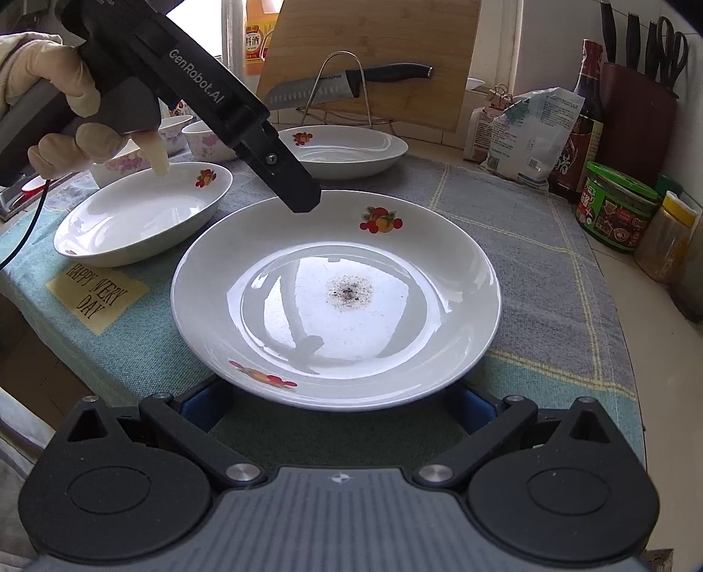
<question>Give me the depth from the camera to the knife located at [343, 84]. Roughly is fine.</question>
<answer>Depth: 41 centimetres.</answer>
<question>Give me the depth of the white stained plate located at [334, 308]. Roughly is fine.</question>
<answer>Depth: 19 centimetres.</answer>
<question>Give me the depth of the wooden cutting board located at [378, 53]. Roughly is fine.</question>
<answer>Depth: 38 centimetres.</answer>
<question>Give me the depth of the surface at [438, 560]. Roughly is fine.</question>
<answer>Depth: 4 centimetres.</answer>
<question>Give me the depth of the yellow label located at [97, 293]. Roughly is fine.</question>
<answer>Depth: 20 centimetres.</answer>
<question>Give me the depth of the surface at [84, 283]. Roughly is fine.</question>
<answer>Depth: 21 centimetres.</answer>
